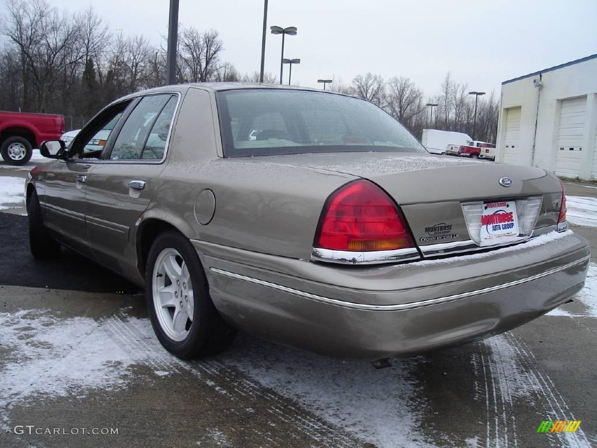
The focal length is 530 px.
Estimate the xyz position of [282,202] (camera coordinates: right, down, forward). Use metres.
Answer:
(-0.07, -0.09, 2.24)

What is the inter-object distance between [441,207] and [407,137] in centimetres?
137

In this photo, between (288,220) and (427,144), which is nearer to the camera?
(288,220)

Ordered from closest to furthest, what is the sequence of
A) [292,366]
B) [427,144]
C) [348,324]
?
[348,324]
[292,366]
[427,144]

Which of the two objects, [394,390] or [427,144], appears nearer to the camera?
[394,390]

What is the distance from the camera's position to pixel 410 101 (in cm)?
6931

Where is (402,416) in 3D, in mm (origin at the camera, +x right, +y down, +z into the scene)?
(477, 883, 2439)

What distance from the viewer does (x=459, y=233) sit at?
7.41ft

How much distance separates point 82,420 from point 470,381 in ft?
6.33

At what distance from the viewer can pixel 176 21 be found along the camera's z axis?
926 cm

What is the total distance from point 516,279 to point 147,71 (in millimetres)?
53527

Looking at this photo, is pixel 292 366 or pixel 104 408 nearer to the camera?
pixel 104 408

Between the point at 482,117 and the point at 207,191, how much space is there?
236 ft

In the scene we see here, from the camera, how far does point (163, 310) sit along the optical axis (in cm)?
306

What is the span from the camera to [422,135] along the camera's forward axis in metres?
54.3

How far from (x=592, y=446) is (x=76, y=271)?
4098mm

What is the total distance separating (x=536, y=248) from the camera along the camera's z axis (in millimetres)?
2527

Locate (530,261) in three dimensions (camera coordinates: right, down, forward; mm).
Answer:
(1047, 167, 2404)

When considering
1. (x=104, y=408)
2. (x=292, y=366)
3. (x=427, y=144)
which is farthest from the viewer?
(x=427, y=144)

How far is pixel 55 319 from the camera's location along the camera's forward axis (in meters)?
3.49

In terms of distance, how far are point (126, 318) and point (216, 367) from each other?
1.00 metres

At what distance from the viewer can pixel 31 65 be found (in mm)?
44594

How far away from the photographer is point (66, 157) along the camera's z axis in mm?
4352
